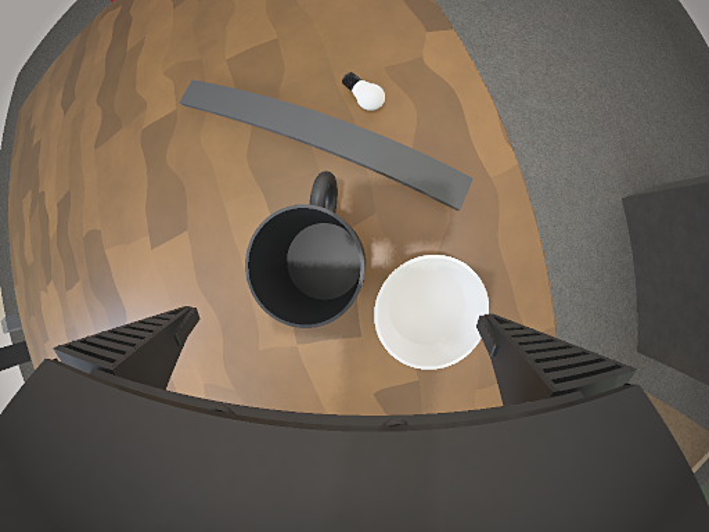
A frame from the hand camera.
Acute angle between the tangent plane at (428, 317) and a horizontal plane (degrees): 0
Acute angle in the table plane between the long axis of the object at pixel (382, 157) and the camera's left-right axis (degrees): 25
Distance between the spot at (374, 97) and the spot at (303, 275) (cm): 15.4
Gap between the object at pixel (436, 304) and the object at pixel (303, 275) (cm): 1.3
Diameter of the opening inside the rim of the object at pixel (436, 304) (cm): 8.1
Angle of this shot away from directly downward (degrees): 7
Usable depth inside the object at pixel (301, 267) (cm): 6.4
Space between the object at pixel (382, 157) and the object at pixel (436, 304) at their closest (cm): 4.1
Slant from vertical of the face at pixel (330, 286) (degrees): 90
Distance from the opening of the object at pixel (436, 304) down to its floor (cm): 2.7
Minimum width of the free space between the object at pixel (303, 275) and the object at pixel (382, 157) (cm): 3.0
